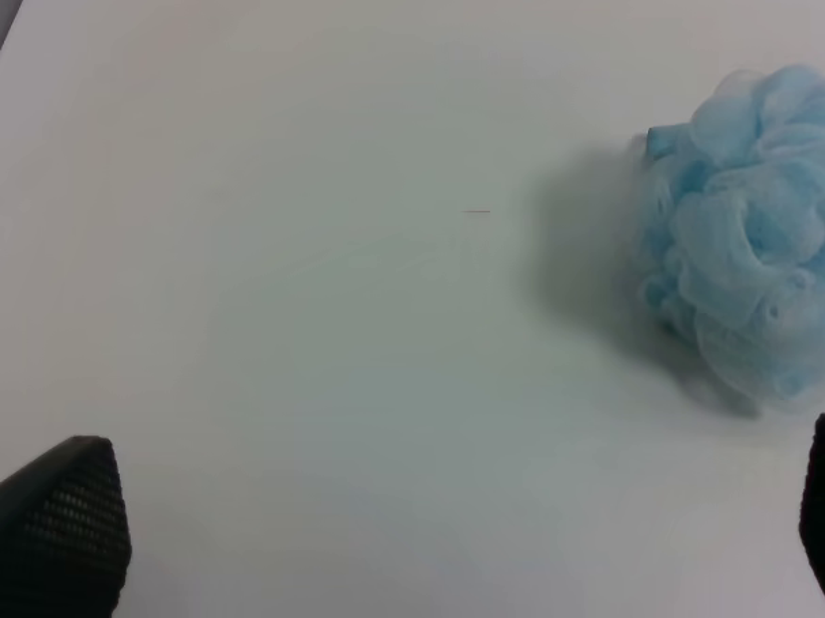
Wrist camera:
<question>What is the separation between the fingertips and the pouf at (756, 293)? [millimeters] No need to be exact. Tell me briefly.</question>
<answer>My estimate: 247 mm.</answer>
